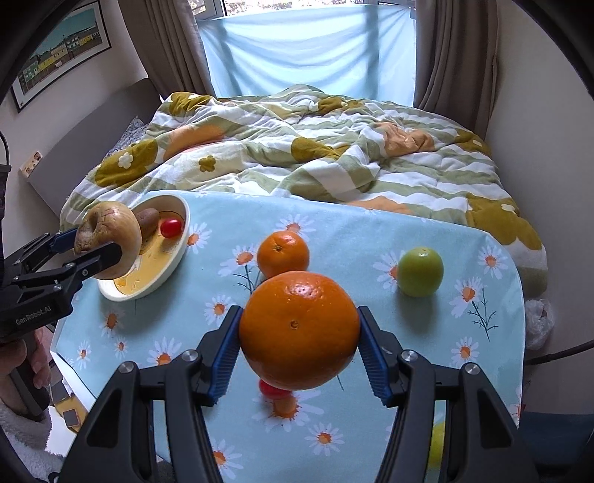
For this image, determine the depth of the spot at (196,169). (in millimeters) About 698 mm.
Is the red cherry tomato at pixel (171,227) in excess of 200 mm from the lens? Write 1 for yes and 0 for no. 1
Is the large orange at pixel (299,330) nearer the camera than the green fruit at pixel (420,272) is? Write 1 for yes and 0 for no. 1
